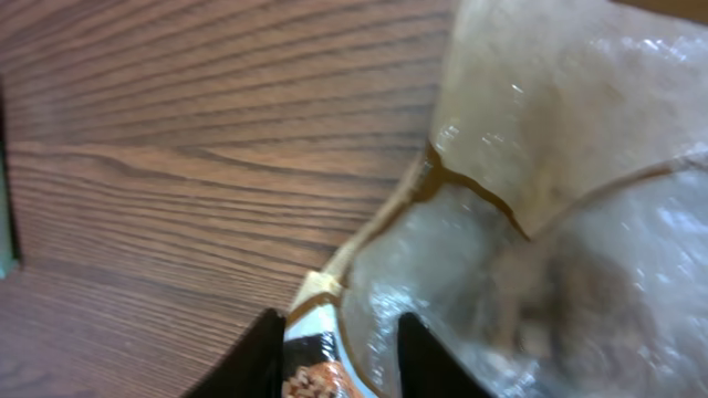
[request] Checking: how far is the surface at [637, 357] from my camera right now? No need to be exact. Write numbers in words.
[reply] Eleven centimetres
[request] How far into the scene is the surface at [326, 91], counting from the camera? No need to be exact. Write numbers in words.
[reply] Fourteen centimetres
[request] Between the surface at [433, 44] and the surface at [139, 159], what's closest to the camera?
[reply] The surface at [433, 44]
